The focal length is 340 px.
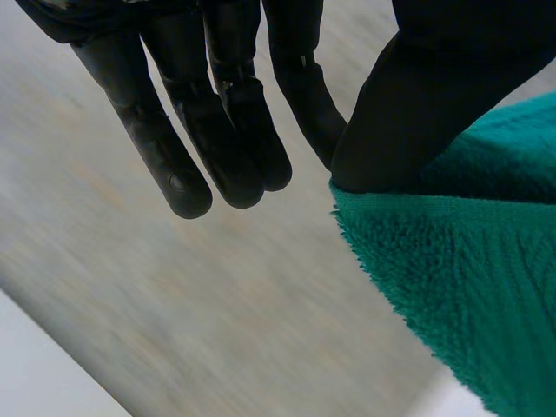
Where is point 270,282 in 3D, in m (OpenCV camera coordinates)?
(-0.013, 0.112, 0.538)

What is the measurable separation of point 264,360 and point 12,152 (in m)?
0.525

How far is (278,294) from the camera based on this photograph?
53.6 centimetres

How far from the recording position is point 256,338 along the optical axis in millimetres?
531

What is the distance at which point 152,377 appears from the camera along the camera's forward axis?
525 millimetres

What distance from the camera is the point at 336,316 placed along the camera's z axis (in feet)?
1.754

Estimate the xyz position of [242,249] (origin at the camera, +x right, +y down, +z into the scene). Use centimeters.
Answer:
(-5.7, 6.1, 54.1)

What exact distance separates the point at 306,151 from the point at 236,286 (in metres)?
0.243

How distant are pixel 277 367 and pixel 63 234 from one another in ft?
1.309

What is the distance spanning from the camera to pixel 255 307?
0.535 meters

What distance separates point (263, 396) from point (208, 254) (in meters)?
0.235

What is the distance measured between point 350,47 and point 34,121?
0.536 metres

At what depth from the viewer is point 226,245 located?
21.32 inches

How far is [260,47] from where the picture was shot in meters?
0.569

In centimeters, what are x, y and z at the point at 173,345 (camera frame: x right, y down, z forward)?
(-16.4, 20.9, 52.9)

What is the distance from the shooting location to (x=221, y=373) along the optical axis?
52.6cm

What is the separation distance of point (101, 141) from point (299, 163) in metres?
0.324

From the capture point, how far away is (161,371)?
52.6cm
